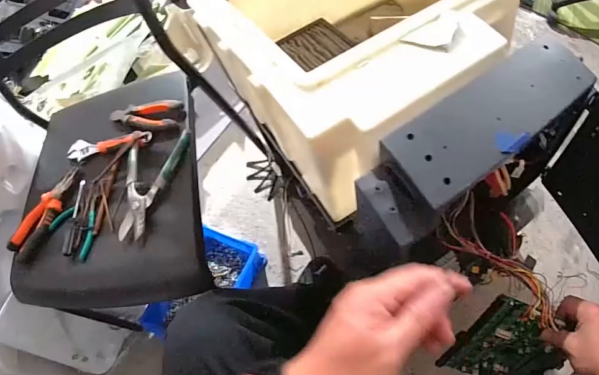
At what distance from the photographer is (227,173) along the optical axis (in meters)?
1.084

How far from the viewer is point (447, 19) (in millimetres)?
384

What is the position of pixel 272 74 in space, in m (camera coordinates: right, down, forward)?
(-0.026, -0.123, 0.405)

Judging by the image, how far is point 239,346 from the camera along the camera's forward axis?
39.4cm

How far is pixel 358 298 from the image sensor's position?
243 millimetres

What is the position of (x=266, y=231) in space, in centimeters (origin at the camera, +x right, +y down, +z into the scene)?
(-8.5, 11.5, 99.7)

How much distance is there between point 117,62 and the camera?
0.866 meters

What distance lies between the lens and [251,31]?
0.440m

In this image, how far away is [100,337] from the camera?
809mm

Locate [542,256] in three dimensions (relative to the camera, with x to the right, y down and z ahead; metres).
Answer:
(0.621, 0.155, 0.817)

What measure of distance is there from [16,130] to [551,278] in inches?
49.12

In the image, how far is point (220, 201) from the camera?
1.056 metres

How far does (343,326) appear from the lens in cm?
23.7
